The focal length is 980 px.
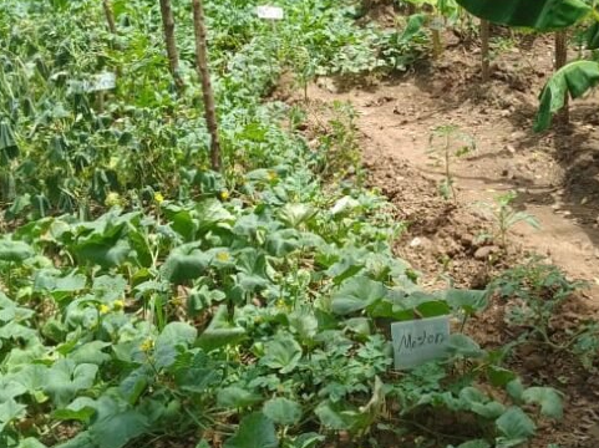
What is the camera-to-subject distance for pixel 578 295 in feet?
11.6

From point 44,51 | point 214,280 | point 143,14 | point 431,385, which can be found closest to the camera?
point 431,385

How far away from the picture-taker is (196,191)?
13.5 feet

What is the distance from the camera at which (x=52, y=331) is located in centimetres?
340

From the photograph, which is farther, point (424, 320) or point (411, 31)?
point (411, 31)

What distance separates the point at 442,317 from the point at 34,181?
1.99 m

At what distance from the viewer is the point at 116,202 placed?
4.08 metres

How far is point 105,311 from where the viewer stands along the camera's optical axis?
340 centimetres

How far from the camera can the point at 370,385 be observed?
2998 millimetres

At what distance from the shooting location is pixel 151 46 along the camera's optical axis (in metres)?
5.31

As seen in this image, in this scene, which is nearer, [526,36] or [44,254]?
[44,254]

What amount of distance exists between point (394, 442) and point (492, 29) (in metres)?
3.94

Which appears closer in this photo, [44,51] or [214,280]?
[214,280]

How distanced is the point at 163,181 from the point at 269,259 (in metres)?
0.91

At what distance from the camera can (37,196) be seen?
407 centimetres

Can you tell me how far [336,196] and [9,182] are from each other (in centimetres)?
135

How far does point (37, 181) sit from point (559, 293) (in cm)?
217

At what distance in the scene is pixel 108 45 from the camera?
4.97 metres

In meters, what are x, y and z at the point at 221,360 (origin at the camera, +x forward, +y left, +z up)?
(3.09, 0.23, -0.41)

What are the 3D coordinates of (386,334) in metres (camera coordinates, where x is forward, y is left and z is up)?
(3.26, -0.29, -0.36)

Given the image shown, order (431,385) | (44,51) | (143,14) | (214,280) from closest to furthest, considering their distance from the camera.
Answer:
1. (431,385)
2. (214,280)
3. (44,51)
4. (143,14)

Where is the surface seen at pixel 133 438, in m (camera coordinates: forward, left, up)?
(2.86, 0.46, -0.59)

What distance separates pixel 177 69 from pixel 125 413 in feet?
6.93
